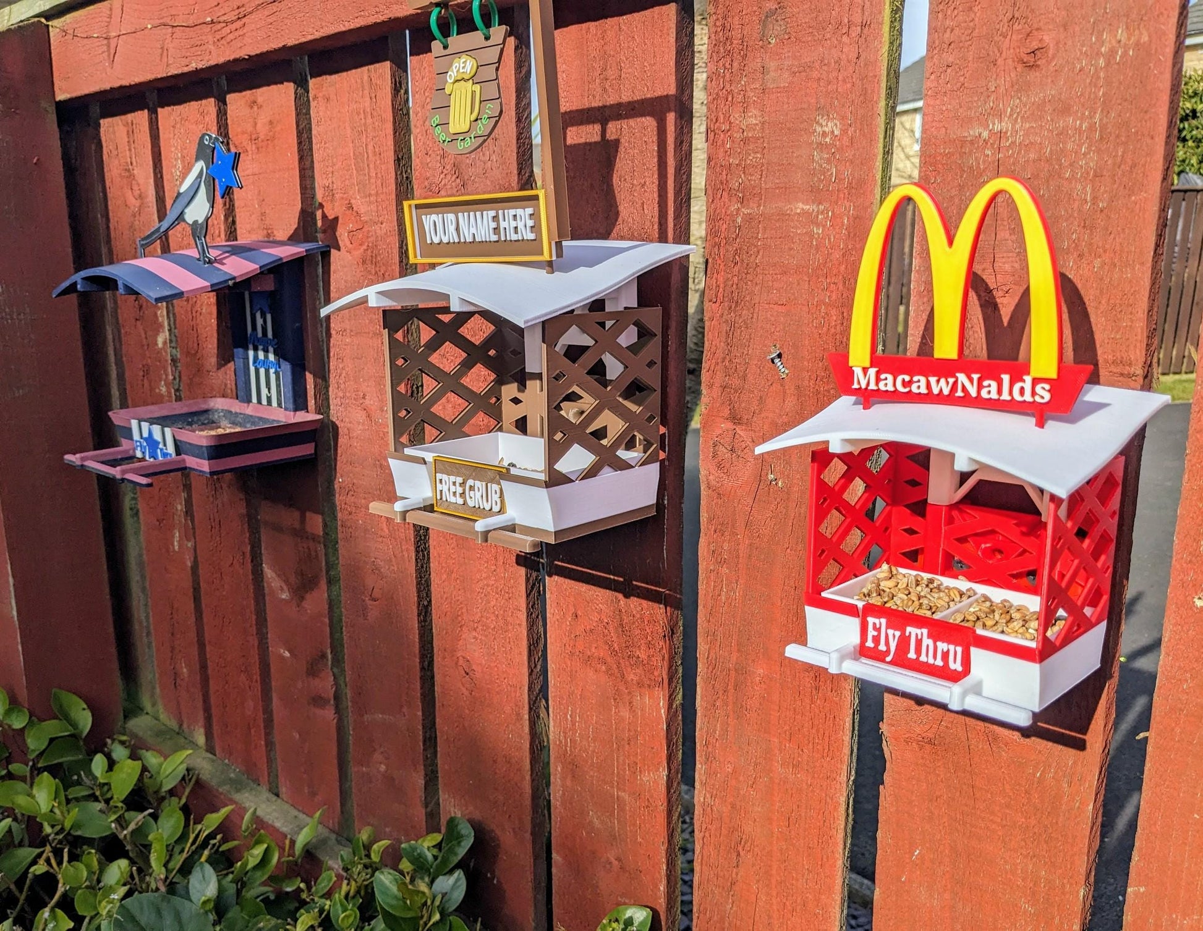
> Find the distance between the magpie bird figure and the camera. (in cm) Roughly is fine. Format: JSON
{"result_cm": 127}
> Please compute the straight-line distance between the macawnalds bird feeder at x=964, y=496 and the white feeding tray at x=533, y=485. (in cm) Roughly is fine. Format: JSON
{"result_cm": 26}
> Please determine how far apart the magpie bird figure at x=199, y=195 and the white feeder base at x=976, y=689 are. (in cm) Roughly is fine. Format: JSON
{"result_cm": 75}
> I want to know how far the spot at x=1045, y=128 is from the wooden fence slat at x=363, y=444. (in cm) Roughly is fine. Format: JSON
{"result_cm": 65}
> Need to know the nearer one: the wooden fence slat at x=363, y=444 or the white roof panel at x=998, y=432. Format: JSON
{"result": "white roof panel"}
